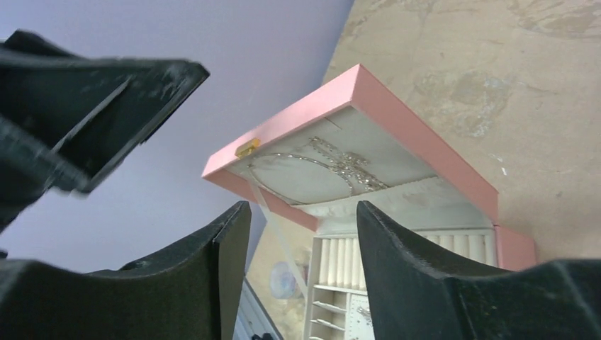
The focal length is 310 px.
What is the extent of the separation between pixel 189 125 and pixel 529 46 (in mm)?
535

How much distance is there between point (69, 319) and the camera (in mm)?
40

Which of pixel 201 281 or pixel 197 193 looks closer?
pixel 201 281

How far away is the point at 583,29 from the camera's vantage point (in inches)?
11.76

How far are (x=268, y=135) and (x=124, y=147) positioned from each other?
98 millimetres

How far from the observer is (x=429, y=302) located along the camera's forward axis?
6.2 centimetres

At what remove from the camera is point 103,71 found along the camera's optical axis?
14.4cm

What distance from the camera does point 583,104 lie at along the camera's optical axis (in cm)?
28.2

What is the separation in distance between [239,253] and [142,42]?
53.4 cm

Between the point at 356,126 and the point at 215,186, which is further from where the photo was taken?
the point at 215,186

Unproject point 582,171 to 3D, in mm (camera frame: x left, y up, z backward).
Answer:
(-245, 3, -270)

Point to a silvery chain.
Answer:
(345, 165)

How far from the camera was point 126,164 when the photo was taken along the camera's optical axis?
0.55 meters

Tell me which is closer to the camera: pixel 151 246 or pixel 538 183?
pixel 538 183

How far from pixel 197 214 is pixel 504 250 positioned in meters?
0.56

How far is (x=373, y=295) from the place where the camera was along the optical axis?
111 mm

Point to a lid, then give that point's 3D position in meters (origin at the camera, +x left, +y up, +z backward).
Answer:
(418,135), at (-0.071, 0.025, -0.194)

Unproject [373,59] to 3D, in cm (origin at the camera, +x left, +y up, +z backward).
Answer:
(-11.9, 20.4, -54.2)

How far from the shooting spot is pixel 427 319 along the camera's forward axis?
63 mm
